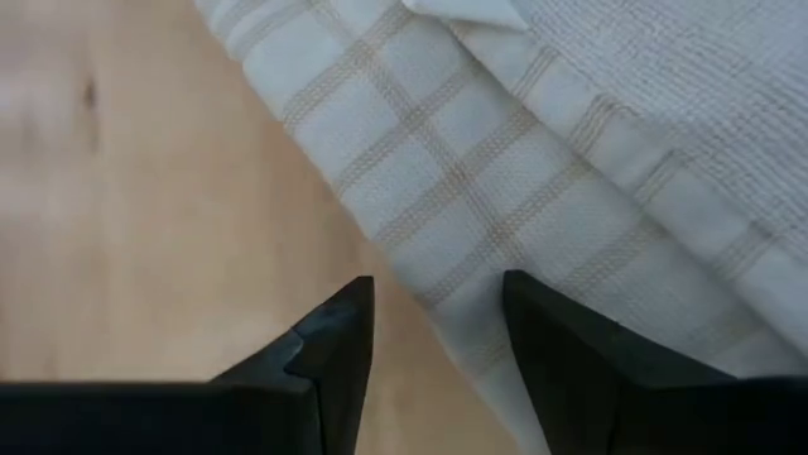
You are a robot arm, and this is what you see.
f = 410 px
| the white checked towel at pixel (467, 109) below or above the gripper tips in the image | above |
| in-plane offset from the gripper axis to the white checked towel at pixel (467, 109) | right: 1 centimeter, up: 5 centimeters |
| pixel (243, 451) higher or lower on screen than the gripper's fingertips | lower |
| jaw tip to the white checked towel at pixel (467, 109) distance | 5 centimeters |
